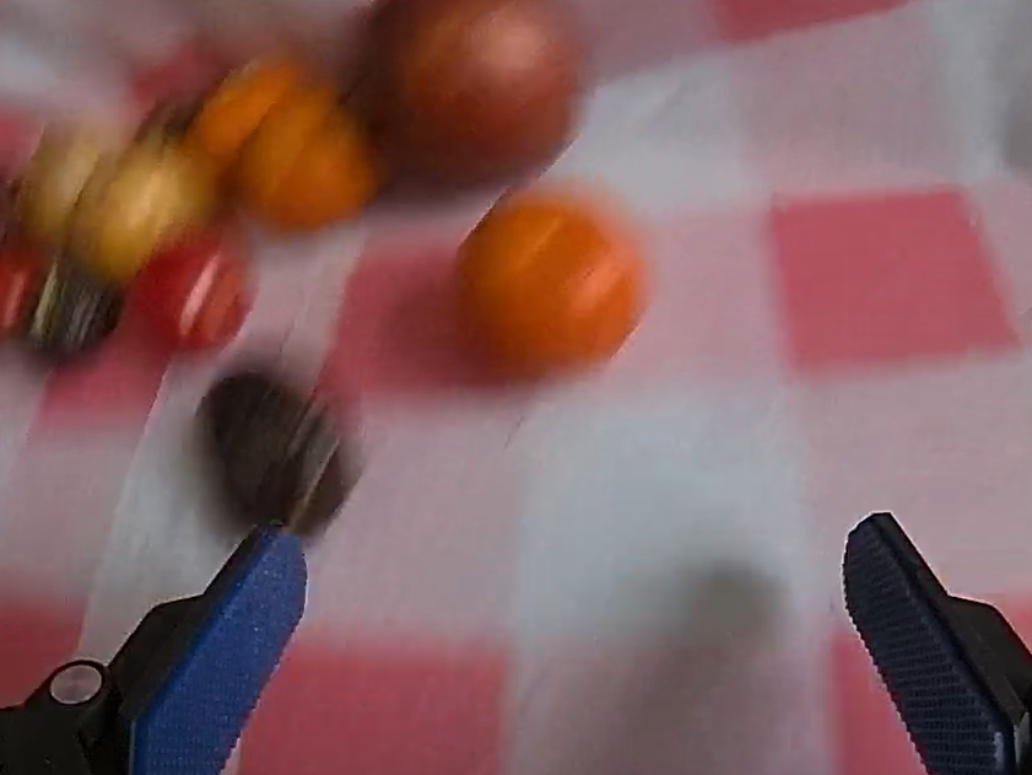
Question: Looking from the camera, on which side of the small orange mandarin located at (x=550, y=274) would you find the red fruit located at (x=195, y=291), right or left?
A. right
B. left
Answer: B

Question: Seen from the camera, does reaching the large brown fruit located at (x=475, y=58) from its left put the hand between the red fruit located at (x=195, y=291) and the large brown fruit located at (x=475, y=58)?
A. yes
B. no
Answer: A

